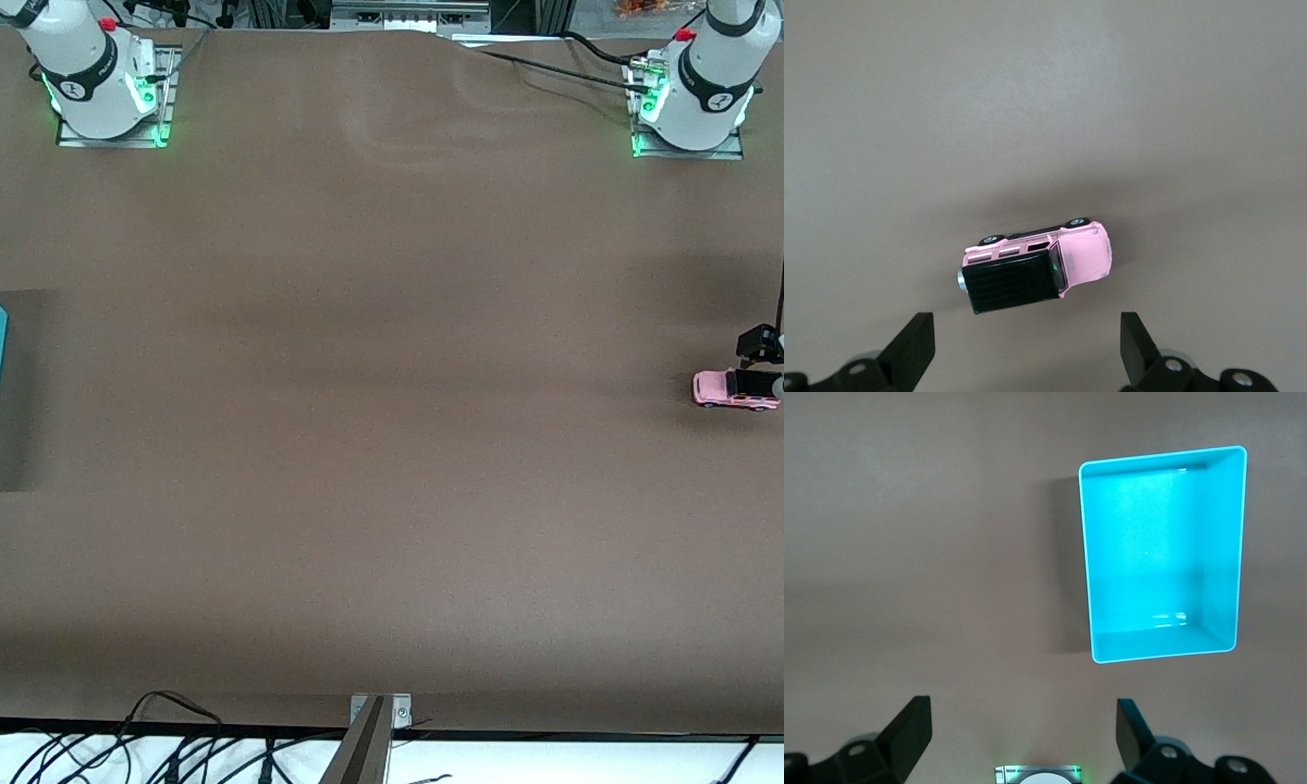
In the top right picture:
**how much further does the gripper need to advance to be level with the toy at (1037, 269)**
That'd be 3.0 inches.

